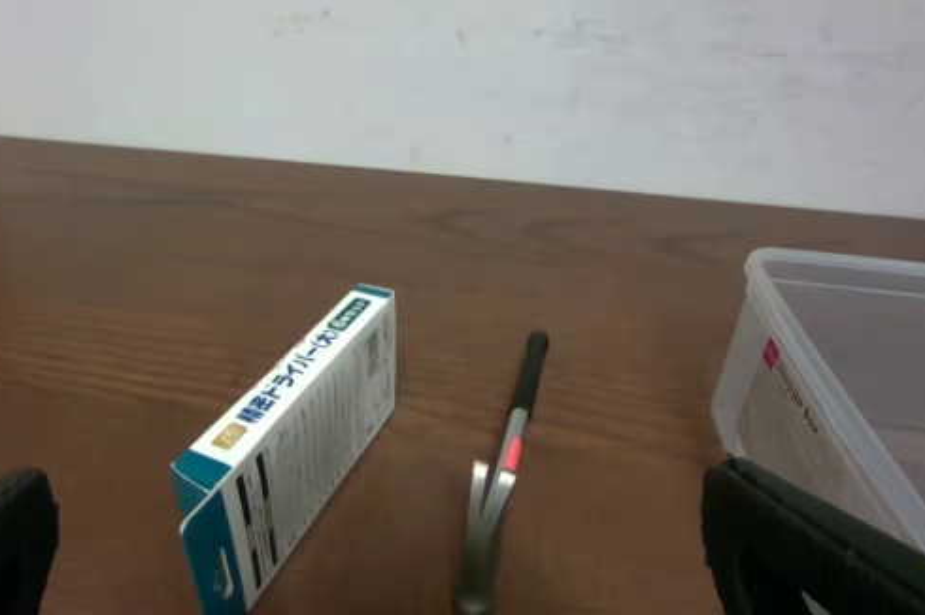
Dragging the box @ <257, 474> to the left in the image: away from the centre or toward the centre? away from the centre
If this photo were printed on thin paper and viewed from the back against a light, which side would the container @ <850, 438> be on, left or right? left
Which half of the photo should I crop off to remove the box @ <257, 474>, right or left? left
